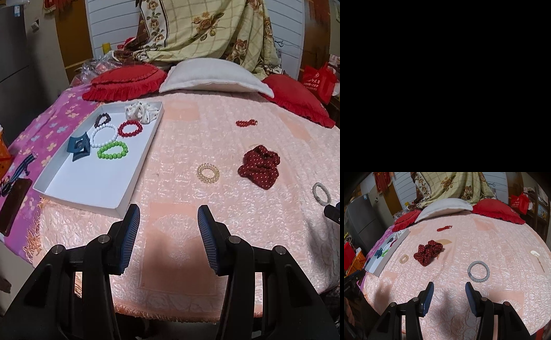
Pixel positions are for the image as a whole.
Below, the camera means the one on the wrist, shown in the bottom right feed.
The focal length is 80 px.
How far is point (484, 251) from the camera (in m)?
0.222
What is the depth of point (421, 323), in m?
0.131
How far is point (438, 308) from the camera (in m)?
0.150
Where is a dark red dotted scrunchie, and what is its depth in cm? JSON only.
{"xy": [428, 252], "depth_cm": 22.5}
